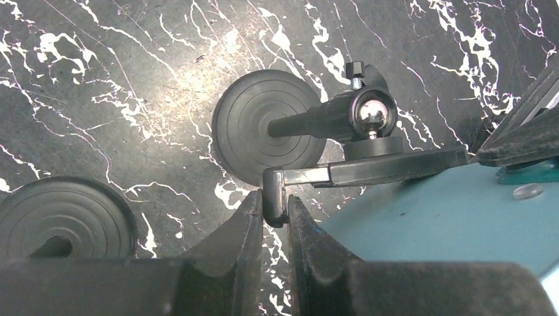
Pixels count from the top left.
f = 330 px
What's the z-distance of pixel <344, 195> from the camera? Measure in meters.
0.35 meters.
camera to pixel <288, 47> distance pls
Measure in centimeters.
32 centimeters.
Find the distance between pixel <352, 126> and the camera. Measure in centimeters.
15 centimeters.
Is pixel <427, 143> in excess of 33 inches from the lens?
Nope.
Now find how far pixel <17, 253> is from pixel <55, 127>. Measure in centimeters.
11 centimeters.
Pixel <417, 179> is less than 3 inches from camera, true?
Nope.
